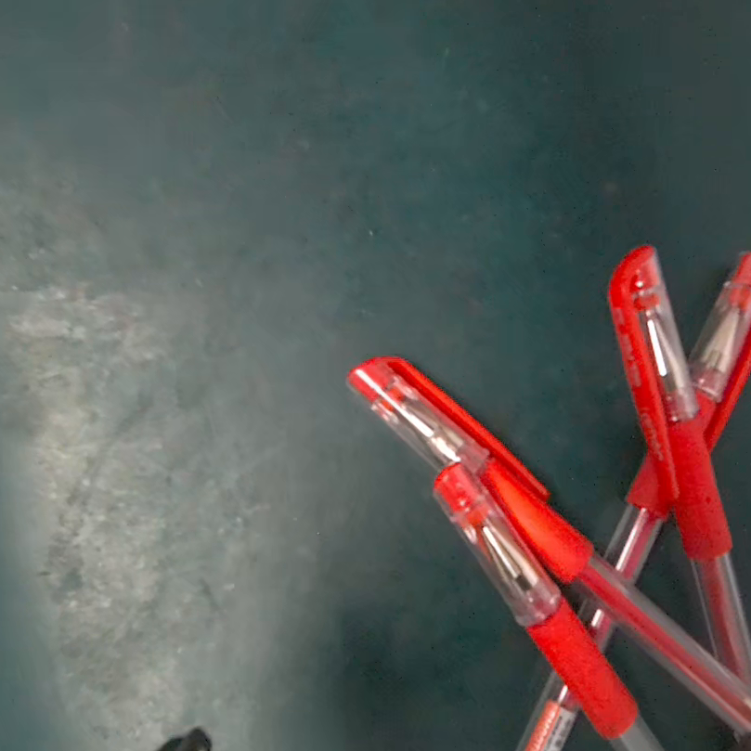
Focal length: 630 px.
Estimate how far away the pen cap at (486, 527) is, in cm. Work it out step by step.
True size ≈ 4.1 cm
Endpoints: (447, 469), (547, 619)
Apparent size = √((547 - 447)² + (619 - 469)²) = 180 px
Distance = focal length · true size / apparent size = 630 · 4.1 / 180 = 14.3 cm
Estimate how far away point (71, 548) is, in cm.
14.1
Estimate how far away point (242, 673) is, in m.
0.144
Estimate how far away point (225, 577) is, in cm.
14.5
